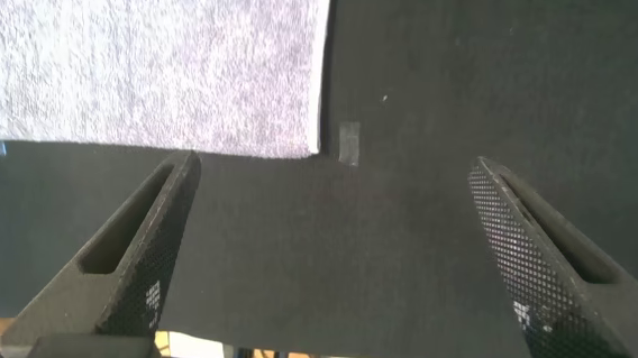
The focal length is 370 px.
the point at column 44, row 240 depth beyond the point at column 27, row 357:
271 millimetres
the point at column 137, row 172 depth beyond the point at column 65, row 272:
221 millimetres
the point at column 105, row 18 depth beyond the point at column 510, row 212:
165 millimetres
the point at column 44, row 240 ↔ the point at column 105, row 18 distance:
214 millimetres
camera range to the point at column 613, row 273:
81 millimetres
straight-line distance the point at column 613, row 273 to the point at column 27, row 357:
116 millimetres
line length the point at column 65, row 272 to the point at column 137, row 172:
242 millimetres
